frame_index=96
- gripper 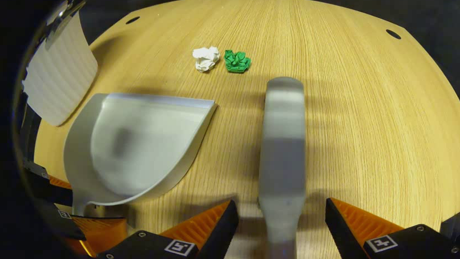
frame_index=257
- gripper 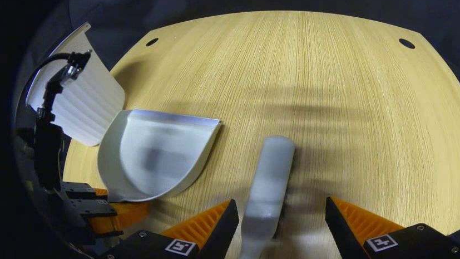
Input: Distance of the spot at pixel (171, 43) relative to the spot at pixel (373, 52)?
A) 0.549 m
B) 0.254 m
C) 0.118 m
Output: A) 0.549 m
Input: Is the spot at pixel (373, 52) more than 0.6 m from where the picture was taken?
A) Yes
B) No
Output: B) No
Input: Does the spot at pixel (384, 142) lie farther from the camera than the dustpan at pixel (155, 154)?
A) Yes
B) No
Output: B) No
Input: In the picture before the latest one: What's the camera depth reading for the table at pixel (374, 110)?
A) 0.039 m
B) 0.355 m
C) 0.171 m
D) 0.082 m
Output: C) 0.171 m
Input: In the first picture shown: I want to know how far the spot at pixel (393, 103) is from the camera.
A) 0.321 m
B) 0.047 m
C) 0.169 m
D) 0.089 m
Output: C) 0.169 m
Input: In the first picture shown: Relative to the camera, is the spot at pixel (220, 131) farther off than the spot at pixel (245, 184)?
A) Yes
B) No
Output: A) Yes
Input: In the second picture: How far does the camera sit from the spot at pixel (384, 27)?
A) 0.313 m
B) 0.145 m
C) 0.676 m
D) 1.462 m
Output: A) 0.313 m
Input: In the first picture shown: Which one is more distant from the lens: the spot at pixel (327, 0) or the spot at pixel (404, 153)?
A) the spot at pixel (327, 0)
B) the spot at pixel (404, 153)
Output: A) the spot at pixel (327, 0)
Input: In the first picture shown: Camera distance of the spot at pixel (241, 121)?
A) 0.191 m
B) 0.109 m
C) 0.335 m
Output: A) 0.191 m
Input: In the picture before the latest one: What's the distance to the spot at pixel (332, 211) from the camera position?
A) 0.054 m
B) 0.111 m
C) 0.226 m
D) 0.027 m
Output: B) 0.111 m
